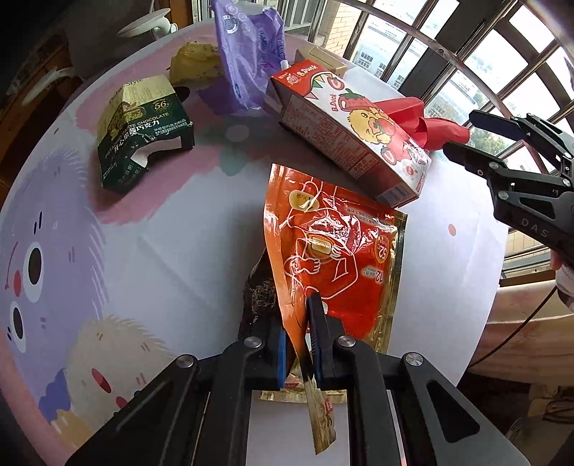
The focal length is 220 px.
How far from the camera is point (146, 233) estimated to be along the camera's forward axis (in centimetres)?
12.2

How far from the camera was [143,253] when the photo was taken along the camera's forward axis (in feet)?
0.389

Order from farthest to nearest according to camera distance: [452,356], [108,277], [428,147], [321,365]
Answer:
1. [428,147]
2. [452,356]
3. [108,277]
4. [321,365]

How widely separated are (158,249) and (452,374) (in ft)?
0.835

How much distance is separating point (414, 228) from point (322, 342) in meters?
0.125

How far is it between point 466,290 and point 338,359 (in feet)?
0.539

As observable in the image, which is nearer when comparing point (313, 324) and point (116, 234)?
point (313, 324)

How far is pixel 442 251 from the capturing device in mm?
155

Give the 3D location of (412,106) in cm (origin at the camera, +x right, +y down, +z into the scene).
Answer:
(13.8, -16.2, 19.2)

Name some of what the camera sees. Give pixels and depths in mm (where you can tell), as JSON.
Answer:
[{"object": "dark green chocolate box", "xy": [140, 133]}, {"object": "tablecloth", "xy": [161, 229], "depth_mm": 124}, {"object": "strawberry drink carton", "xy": [344, 133]}, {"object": "crumpled yellow wrapper", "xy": [196, 65]}, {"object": "orange foil pouch", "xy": [337, 258], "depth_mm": 122}]

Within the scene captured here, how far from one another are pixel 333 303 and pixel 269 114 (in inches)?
6.12

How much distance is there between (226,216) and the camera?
0.134 meters

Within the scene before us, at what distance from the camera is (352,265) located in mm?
126

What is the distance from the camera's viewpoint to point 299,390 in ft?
0.363

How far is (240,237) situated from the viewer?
0.434ft

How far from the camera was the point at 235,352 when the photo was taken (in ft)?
0.227

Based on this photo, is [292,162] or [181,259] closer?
[181,259]

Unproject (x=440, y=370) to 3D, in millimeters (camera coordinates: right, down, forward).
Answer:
(123, 105, 132)
